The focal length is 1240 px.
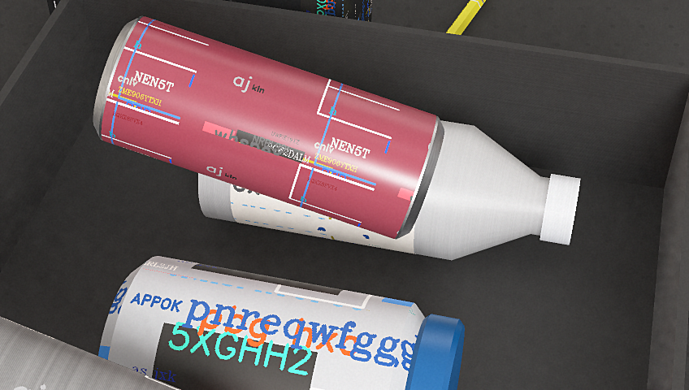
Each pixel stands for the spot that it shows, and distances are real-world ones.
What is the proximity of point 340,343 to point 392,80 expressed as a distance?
187 mm

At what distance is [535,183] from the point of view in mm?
544

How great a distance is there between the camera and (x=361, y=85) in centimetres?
60.3

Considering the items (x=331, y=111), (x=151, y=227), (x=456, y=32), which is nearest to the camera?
(x=331, y=111)

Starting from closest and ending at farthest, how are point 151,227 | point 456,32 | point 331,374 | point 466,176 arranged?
1. point 331,374
2. point 466,176
3. point 151,227
4. point 456,32

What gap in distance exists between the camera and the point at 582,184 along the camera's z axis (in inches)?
23.85

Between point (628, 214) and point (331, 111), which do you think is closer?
point (331, 111)

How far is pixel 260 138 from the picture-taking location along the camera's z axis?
0.478m

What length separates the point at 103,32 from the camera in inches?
24.37

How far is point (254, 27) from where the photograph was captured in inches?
23.36

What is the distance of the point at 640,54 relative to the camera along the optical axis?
2.232 ft

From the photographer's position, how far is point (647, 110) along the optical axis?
0.573 metres

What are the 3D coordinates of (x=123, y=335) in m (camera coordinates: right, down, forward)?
(-0.081, 0.052, 0.454)

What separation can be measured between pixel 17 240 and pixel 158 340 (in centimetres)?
15.6

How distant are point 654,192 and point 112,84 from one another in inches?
10.77

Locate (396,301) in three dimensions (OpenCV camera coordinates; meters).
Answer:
(0.020, 0.040, 0.469)

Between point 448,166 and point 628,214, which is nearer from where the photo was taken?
point 448,166

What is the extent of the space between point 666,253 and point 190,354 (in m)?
0.216

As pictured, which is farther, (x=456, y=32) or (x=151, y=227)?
(x=456, y=32)

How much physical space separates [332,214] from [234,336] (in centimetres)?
7.2

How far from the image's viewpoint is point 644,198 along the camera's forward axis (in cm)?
59.9

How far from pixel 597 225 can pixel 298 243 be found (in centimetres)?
14.2

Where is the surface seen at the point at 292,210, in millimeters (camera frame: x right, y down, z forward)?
(-23, 7, 548)
